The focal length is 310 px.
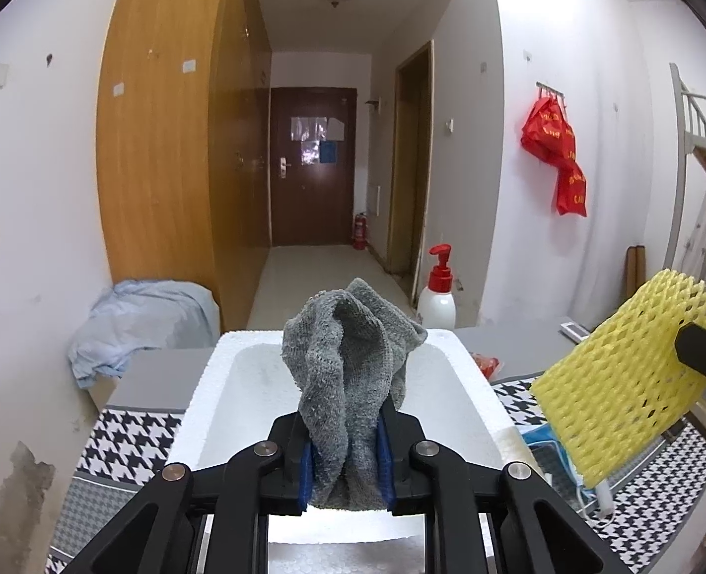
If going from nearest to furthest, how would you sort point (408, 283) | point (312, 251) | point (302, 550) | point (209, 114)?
1. point (302, 550)
2. point (209, 114)
3. point (408, 283)
4. point (312, 251)

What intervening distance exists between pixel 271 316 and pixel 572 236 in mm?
2054

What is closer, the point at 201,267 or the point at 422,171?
the point at 201,267

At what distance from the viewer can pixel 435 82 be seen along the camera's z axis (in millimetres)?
1696

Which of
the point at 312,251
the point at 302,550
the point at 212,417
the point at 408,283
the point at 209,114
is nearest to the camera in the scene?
the point at 302,550

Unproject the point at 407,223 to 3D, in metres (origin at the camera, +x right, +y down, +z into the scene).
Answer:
(0.508, -0.595, 2.794)

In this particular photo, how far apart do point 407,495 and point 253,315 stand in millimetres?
2227

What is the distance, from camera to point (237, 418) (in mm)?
175

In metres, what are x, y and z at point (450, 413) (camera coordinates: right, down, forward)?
(0.064, 0.081, 0.181)

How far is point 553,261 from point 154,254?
2.06 m

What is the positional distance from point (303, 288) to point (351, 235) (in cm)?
148.3

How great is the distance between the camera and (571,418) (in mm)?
101

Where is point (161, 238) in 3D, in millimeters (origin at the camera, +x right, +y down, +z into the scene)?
(-865, -238, 1180)

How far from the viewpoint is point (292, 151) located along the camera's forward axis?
342.6 centimetres

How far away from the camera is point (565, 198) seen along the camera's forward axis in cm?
123.7

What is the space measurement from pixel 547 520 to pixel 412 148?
2845 mm

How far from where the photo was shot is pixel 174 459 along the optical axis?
0.356 ft

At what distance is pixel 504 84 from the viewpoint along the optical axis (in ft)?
3.45

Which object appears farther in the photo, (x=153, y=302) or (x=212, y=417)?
(x=153, y=302)

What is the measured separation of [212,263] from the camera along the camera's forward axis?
1.28 metres

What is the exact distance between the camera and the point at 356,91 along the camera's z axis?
3.25m

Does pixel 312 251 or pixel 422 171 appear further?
pixel 312 251

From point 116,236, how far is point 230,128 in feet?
2.72
